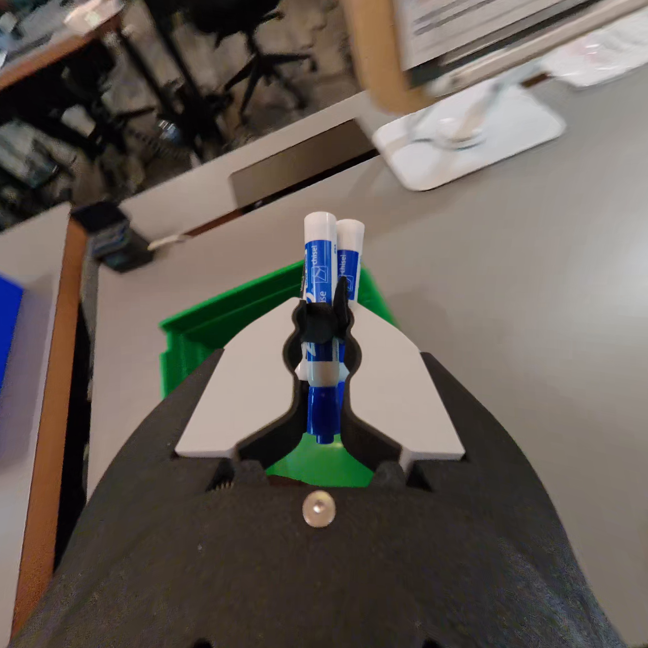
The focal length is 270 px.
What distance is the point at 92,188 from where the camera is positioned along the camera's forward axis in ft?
5.999

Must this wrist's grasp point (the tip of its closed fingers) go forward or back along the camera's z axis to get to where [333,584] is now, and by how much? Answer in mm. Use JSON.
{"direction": "back", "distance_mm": 103}

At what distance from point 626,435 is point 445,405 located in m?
0.297

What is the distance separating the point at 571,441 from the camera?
0.812 ft

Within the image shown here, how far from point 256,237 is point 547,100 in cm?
48.6

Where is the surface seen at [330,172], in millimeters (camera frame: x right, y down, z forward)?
(10, -253, 456)

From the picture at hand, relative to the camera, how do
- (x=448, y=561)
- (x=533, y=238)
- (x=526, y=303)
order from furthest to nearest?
(x=533, y=238) → (x=526, y=303) → (x=448, y=561)

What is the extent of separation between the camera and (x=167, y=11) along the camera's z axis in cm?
113.1

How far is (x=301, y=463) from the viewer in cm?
28.9

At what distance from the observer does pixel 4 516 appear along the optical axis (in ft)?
0.975

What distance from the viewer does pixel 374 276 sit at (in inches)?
14.11

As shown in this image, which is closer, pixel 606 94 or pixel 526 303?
pixel 526 303

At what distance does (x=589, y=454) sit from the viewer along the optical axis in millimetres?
241

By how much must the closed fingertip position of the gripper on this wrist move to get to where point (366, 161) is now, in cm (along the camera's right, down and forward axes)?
(7.0, -25.6, 29.9)

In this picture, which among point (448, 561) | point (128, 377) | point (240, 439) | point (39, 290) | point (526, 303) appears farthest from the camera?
point (39, 290)

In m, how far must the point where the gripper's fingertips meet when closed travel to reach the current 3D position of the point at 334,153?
0.431

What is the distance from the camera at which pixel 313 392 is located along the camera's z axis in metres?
0.137

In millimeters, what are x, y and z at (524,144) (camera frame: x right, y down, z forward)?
(281, -252, 381)

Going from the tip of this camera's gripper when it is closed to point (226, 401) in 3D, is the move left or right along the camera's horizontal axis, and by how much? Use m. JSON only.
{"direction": "left", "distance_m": 0.026}

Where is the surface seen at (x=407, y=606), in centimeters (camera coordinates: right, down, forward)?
(1.2, 4.1, 4.0)

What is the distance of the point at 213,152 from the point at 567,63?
1.831 metres

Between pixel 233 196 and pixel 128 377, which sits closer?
pixel 128 377

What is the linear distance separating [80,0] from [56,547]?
198.9 cm

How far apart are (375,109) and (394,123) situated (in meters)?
0.063

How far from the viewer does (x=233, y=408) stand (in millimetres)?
74

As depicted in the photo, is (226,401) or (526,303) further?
(526,303)

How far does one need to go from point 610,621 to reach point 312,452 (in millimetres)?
256
